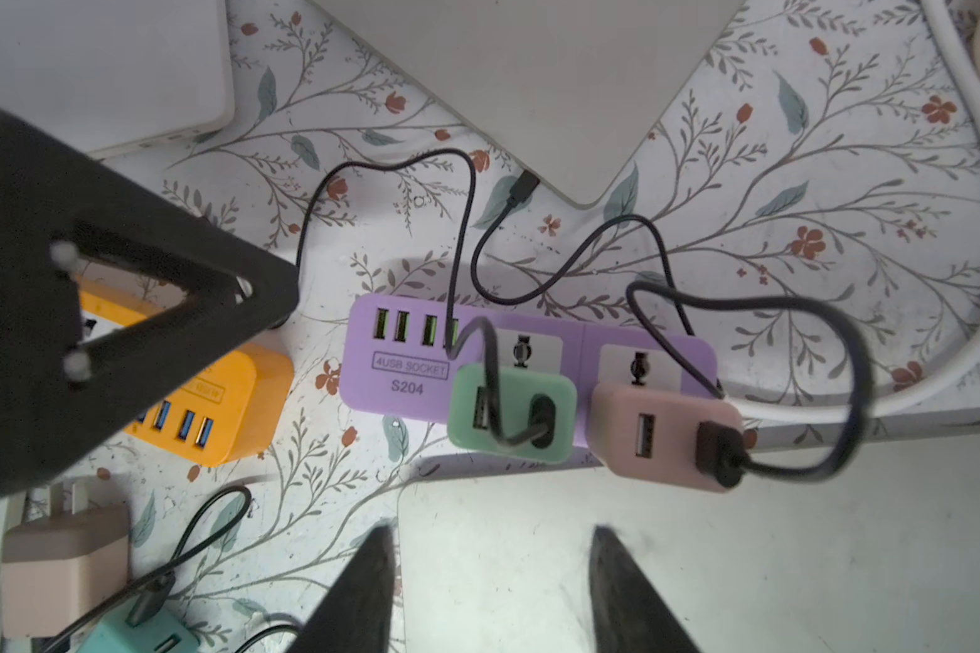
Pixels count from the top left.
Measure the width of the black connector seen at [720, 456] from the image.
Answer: Around 1.4 centimetres, I'd say.
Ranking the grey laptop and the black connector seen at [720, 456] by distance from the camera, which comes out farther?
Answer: The grey laptop sits farther back.
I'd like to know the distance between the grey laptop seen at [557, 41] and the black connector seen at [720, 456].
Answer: Roughly 19.5 centimetres in a straight line.
